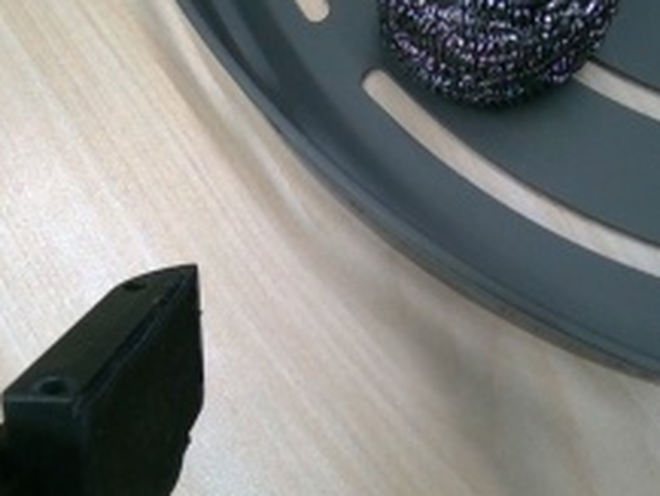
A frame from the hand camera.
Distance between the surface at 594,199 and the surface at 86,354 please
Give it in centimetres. 14 cm
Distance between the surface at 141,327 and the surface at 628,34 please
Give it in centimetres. 16 cm
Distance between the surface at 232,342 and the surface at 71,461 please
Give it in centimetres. 12 cm
